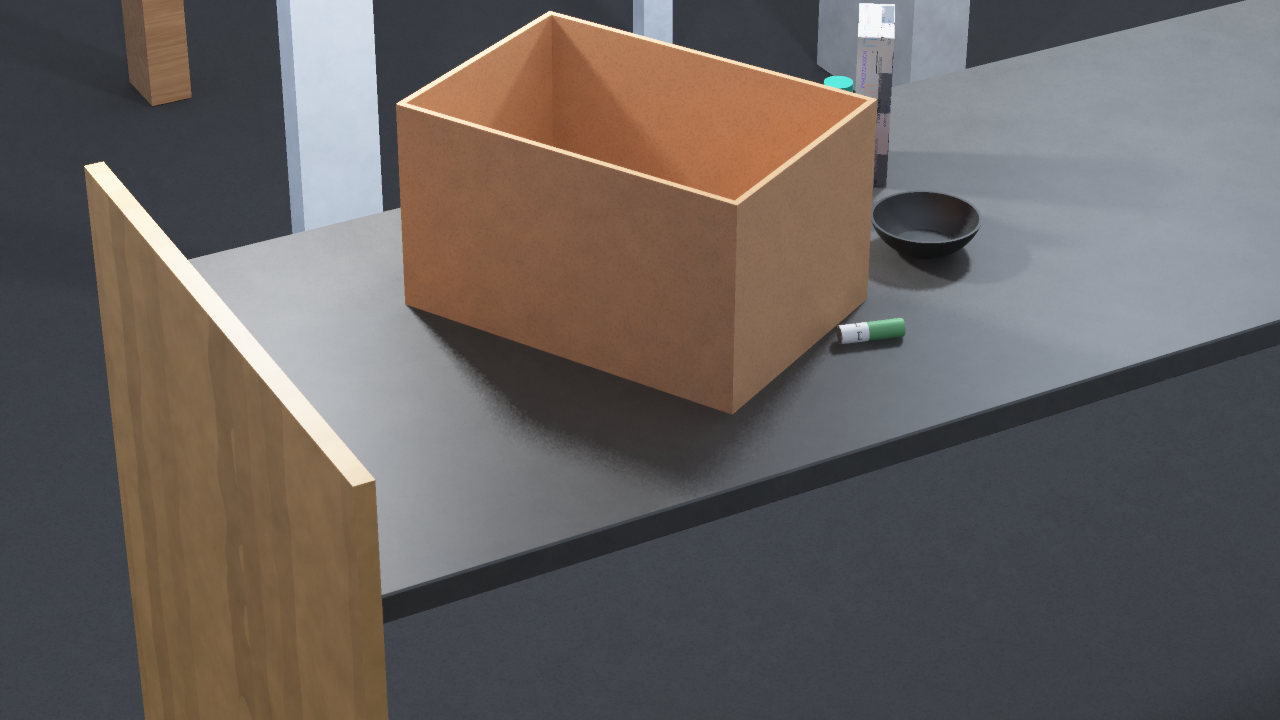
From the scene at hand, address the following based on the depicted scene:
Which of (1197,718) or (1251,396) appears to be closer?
(1197,718)

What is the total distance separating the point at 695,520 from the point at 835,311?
0.340 meters

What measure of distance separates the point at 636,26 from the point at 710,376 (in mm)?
2799

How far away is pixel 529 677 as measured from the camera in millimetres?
3736

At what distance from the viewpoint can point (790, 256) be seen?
103.83 inches

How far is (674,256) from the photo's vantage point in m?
2.581

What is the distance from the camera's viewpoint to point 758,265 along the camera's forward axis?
258.5 centimetres

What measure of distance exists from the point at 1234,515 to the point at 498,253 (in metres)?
1.722

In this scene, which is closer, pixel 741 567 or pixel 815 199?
pixel 815 199

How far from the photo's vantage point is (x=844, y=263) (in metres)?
2.745

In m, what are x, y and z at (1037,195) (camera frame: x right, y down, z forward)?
(0.424, -0.175, 3.007)

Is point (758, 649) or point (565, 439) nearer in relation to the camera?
point (565, 439)

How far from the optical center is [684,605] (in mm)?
3877

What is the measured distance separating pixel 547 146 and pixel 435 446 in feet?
0.974

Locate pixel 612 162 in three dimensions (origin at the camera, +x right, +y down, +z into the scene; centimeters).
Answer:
(-2.8, -20.4, 291.2)

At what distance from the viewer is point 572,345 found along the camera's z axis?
2.702 m

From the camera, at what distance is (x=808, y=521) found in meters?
4.054
